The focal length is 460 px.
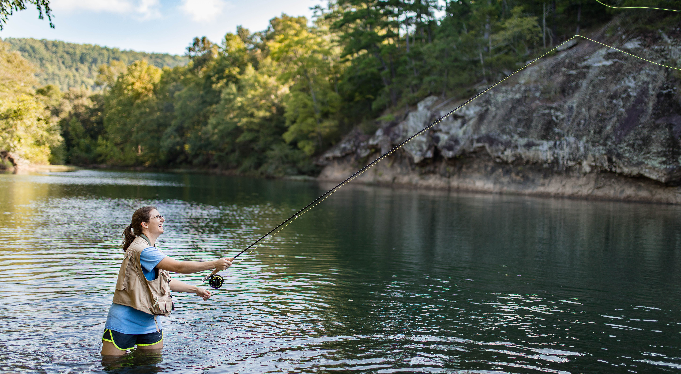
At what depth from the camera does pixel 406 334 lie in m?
6.28

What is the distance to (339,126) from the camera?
5219 cm

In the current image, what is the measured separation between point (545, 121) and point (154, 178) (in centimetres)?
3649

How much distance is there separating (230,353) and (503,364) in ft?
10.5

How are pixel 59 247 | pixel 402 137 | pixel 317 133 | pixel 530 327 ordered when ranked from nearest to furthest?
pixel 530 327 < pixel 59 247 < pixel 402 137 < pixel 317 133

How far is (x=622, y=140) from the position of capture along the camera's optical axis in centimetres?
2828

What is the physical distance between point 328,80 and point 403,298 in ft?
153

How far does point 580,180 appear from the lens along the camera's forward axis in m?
30.6

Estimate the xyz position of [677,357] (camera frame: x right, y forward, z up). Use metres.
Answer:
(4.09, 5.58, -2.07)

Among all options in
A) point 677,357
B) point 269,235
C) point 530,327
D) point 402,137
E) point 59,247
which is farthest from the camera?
point 402,137

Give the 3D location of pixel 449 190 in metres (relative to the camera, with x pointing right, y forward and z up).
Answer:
(8.89, 37.56, -0.26)

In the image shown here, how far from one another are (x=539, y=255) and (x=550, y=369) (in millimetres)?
7299

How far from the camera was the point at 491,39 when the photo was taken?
36.6 metres

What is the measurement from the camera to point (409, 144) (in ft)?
132

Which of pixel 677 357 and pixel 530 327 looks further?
pixel 530 327

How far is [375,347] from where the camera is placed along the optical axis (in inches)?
228

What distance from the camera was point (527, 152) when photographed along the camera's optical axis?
32.9 m

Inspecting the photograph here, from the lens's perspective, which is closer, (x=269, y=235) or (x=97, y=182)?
(x=269, y=235)

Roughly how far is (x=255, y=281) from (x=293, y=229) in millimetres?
6932

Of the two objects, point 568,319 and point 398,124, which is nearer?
point 568,319

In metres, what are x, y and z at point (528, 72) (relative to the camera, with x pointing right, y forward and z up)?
(14.45, 35.44, 8.81)

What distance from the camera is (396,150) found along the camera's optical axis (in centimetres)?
4344

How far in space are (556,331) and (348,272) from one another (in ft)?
14.7
